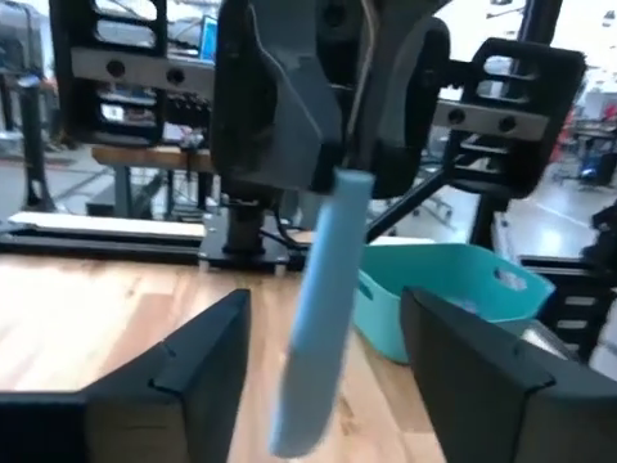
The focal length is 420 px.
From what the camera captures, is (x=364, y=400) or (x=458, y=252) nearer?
(x=364, y=400)

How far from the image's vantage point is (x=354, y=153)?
8.9cm

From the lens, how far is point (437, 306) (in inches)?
3.65

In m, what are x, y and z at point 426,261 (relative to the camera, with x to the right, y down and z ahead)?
(0.154, 0.040, 0.553)

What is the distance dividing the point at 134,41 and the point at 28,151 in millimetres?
3648

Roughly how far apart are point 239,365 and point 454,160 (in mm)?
130

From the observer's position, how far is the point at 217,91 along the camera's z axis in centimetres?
13.0

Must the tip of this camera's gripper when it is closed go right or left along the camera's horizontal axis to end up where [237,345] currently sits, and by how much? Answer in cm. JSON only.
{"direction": "left", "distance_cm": 2.1}

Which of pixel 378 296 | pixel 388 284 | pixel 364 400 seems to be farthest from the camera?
pixel 388 284

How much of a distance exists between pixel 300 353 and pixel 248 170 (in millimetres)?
59

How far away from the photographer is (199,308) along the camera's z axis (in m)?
0.49

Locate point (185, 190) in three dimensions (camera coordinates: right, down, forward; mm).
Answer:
(-808, -266, 2711)

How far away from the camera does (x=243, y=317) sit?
0.09 m

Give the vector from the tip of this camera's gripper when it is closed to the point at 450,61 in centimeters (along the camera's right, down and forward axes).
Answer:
(4.6, -8.2, 4.4)

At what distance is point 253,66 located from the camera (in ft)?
0.42

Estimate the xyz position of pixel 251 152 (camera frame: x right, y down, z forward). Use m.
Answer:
(-0.018, -0.024, 0.128)

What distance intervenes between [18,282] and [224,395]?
0.54 m

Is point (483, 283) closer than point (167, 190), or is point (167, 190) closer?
point (483, 283)

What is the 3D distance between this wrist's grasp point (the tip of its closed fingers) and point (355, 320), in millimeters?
383

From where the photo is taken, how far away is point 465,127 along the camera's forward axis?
0.16 meters

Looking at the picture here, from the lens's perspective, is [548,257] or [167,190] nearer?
[548,257]

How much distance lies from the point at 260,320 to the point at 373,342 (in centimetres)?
12.8

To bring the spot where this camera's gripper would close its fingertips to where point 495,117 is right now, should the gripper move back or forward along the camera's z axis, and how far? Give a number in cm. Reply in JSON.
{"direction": "forward", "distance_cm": 4.6}

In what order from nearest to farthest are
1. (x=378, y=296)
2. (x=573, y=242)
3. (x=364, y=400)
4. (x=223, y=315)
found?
(x=223, y=315) < (x=364, y=400) < (x=378, y=296) < (x=573, y=242)

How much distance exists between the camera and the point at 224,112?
132mm

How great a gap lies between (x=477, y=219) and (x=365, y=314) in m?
0.28

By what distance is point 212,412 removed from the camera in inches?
2.70
